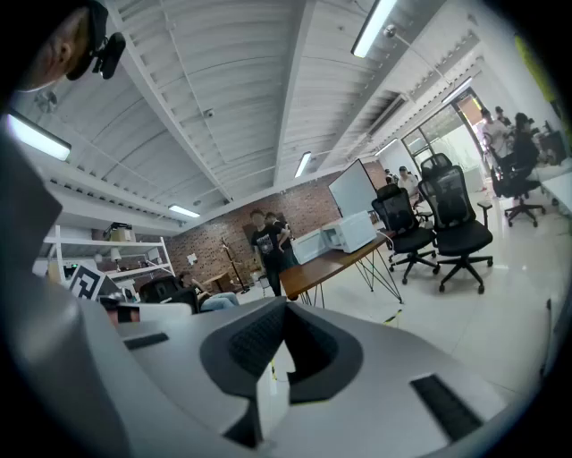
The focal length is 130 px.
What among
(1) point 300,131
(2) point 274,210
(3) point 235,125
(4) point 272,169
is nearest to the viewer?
(3) point 235,125

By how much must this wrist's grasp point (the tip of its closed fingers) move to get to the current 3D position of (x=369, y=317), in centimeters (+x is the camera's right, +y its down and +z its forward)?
(85.2, 85.1, 98.3)

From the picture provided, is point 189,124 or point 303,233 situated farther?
point 303,233

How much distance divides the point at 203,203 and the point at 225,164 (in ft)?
5.880

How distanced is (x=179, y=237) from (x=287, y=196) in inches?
153.53

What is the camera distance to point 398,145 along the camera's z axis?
369.7 cm

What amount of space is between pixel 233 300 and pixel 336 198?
2965 mm

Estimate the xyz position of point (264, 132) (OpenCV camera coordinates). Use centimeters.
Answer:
(-39.1, -177.4, 220.5)

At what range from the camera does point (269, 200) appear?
14.240 feet

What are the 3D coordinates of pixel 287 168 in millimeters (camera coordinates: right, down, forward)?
(43, -1838, 3993)

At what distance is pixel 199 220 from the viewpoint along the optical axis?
3.946 metres

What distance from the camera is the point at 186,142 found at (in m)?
1.411

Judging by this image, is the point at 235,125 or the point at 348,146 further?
the point at 348,146

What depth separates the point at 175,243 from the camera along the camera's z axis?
3754mm

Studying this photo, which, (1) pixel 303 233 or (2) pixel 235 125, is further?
(1) pixel 303 233

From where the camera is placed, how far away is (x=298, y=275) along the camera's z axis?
1.043 m

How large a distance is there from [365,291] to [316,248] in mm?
968

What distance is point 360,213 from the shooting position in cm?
99.8

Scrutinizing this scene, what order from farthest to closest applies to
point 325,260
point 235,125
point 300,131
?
point 300,131
point 235,125
point 325,260

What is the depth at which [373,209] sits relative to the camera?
206.7 cm

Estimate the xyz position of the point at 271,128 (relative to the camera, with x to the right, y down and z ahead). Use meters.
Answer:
(-0.271, -1.832, 2.154)

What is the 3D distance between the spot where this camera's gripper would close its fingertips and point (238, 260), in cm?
425.6

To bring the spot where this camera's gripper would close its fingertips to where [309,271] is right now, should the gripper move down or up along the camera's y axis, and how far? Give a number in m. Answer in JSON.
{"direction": "down", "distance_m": 0.289}

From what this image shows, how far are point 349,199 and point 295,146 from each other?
1.854m

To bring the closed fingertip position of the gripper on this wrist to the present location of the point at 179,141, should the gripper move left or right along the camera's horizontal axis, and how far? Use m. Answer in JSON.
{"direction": "left", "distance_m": 1.406}

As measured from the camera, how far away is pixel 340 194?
2758 mm

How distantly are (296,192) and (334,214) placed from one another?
1.555m
